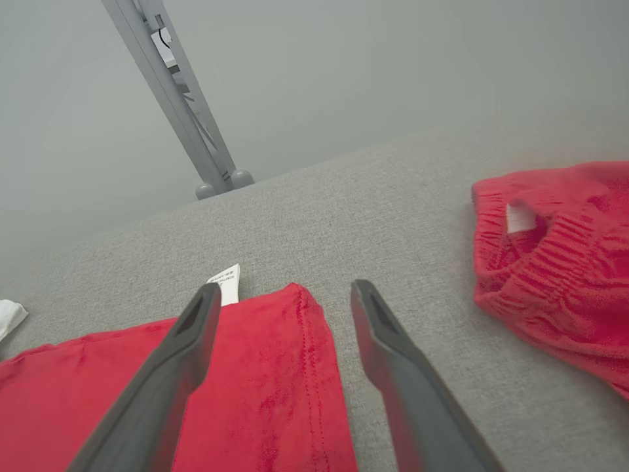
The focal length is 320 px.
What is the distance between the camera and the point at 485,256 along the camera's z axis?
177mm

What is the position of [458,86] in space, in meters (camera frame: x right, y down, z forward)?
(0.218, -0.228, 0.531)

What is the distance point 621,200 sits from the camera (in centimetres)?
16.3

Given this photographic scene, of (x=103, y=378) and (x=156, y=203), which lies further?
(x=156, y=203)

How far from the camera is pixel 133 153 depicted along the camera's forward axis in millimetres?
534

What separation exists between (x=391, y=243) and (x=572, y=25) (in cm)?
50.6

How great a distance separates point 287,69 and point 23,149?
0.458 metres

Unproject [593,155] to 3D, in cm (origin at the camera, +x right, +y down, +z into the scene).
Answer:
(18.8, -5.4, 23.5)

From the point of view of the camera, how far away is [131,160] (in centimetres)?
54.0

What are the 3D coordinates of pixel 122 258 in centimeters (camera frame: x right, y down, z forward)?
(-18.3, 2.1, 29.0)

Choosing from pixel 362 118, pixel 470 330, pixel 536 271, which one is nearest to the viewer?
pixel 536 271

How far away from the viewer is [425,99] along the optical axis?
1.765ft

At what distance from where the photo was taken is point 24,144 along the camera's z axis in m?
0.494

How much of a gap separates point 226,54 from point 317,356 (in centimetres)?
46.6

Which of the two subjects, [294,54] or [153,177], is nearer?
[294,54]

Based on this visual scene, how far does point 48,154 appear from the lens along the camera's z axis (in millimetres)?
511

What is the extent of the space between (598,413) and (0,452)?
0.311 meters

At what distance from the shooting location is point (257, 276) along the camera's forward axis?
229 mm

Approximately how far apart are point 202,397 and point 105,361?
84mm

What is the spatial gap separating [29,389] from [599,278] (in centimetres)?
31.0

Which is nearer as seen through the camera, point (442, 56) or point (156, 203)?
point (442, 56)

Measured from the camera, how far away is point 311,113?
21.18 inches

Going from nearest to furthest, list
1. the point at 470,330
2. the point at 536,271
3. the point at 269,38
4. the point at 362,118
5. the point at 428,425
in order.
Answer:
the point at 428,425 < the point at 536,271 < the point at 470,330 < the point at 269,38 < the point at 362,118
